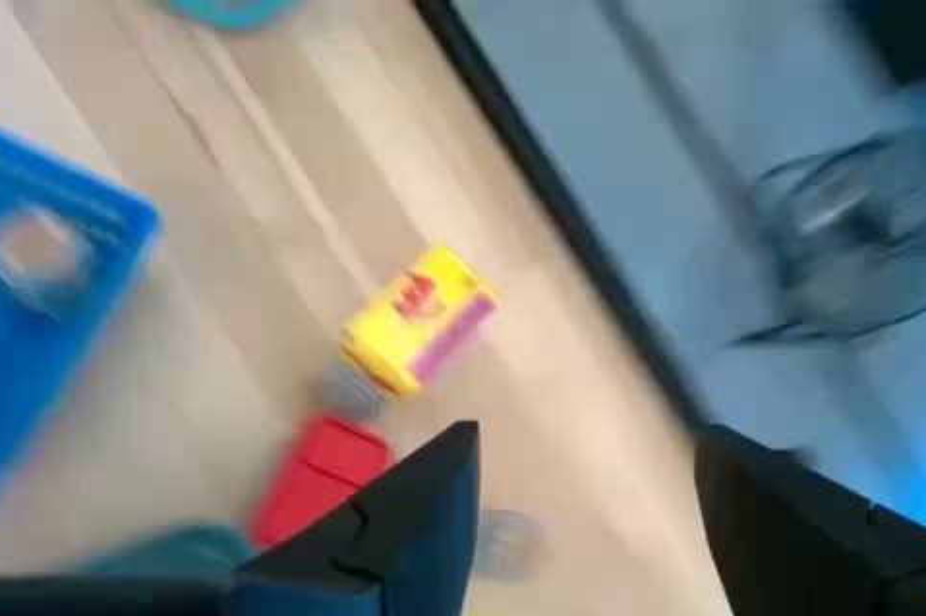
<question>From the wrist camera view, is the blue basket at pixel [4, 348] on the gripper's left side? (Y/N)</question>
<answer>Y.</answer>
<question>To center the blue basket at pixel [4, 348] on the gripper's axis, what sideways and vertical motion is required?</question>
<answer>Left 27.5 centimetres / down 5.5 centimetres.</answer>
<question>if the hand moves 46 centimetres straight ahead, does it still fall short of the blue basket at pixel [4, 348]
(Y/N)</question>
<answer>N.</answer>
